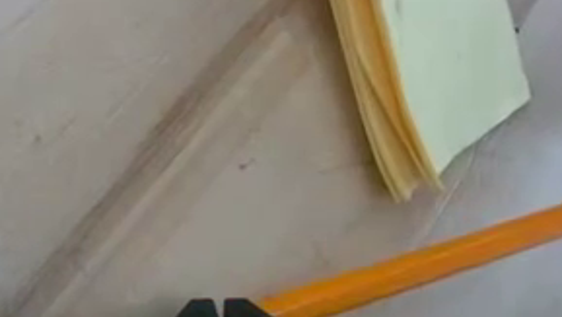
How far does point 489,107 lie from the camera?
175 millimetres

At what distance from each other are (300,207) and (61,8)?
0.058 meters

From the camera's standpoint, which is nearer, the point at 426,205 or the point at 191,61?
the point at 191,61

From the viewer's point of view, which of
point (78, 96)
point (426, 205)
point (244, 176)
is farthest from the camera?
point (426, 205)

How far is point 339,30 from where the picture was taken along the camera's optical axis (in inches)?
5.48

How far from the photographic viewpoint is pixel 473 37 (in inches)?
6.76

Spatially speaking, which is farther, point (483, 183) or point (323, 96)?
point (483, 183)

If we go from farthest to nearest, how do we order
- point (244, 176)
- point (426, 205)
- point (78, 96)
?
point (426, 205) → point (244, 176) → point (78, 96)

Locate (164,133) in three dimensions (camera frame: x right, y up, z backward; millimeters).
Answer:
(-20, 4, -105)

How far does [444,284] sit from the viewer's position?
0.510ft

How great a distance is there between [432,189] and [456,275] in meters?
0.022

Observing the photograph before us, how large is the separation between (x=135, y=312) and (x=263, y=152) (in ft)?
0.130

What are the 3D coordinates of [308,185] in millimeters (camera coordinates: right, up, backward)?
(5, -6, -127)

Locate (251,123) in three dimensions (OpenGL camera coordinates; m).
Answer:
(-0.006, 0.006, -0.118)

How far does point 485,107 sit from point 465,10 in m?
0.025

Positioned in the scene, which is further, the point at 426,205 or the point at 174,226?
the point at 426,205

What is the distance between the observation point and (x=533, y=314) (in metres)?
0.184

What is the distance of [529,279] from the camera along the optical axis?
185 mm

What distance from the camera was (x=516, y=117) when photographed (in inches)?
7.48

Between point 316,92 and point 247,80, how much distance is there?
1.8cm

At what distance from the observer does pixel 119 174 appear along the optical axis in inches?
3.85

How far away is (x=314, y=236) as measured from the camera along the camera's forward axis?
126 millimetres
